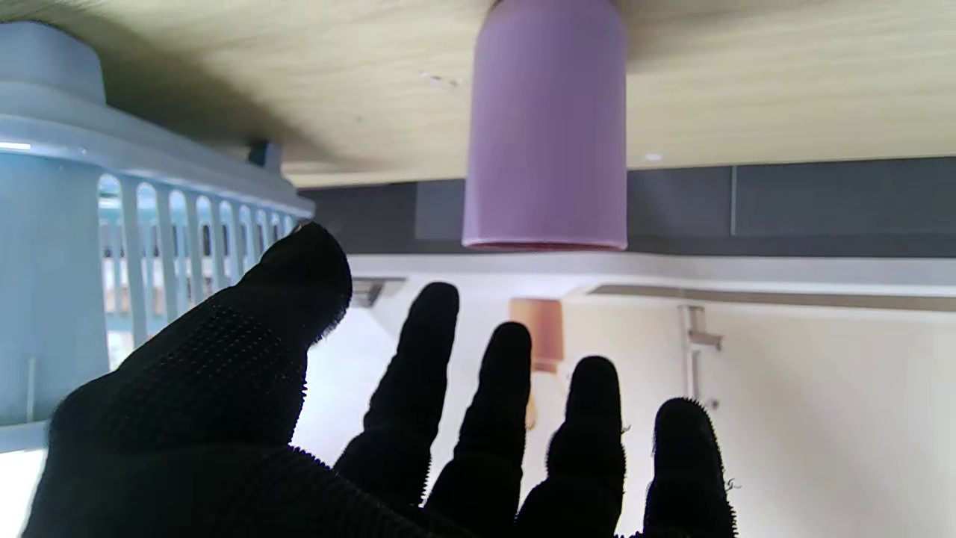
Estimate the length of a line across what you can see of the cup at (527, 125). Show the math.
Physical size ≈ 6.0 cm
Endpoints: (470, 125), (625, 125)
Size in pixels = 625 - 470 = 155 px
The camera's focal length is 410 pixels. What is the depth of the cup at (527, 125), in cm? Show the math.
Depth = focal length × physical size / size in pixels = 410 × 6.0 / 155 = 15.9 cm
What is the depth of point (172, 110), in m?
0.300
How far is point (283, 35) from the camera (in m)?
0.201
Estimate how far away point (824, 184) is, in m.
0.386
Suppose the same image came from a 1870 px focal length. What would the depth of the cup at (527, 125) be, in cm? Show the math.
Depth = focal length × physical size / size in pixels = 1870 × 6.0 / 155 = 72.4 cm
